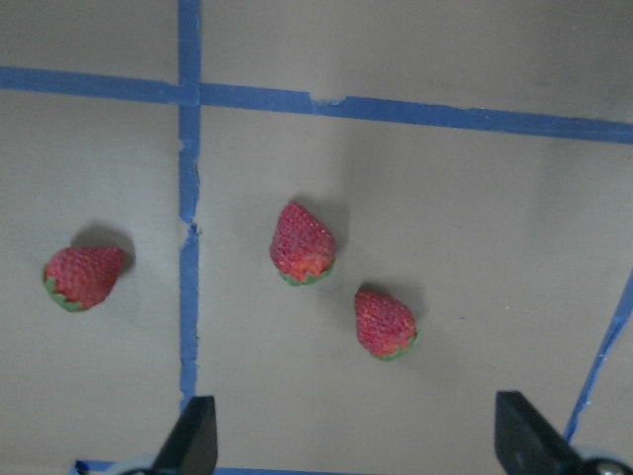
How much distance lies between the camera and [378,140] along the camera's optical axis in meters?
0.218

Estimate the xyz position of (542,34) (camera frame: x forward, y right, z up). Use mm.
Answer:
(202, 99, 91)

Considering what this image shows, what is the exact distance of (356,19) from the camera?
0.197 m

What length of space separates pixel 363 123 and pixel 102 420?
232mm

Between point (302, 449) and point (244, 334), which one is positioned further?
point (302, 449)

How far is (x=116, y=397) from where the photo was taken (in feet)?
0.889

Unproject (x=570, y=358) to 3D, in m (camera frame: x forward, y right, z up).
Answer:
(0.272, 0.150, -0.071)

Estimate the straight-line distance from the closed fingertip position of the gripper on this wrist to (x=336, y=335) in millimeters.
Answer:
100

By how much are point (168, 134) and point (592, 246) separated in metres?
0.224

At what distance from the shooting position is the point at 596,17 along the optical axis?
0.200m

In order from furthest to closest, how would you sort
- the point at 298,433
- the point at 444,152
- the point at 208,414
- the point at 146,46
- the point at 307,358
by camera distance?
the point at 298,433, the point at 307,358, the point at 444,152, the point at 146,46, the point at 208,414

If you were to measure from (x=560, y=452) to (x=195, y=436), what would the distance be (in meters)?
0.092

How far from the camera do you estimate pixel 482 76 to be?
0.683ft

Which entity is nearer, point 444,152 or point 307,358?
point 444,152

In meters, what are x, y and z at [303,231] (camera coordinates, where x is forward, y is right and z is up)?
(0.211, -0.007, 0.004)

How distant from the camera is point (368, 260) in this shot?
0.243m

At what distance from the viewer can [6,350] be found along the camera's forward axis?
0.256 meters

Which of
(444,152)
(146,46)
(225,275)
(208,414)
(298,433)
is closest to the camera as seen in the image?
(208,414)

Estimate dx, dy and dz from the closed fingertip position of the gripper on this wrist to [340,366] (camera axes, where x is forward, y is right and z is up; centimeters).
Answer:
(10.8, 0.1, -1.7)

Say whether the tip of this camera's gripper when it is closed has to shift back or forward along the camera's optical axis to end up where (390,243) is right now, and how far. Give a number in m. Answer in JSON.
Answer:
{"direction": "forward", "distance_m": 0.079}

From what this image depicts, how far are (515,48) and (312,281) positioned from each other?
0.457ft

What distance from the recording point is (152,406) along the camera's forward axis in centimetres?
27.5

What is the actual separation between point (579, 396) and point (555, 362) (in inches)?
1.31

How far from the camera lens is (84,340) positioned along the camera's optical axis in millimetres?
255

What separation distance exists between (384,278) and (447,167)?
0.067 metres

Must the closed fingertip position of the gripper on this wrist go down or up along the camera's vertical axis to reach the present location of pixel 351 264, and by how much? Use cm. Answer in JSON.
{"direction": "up", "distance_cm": 4.4}
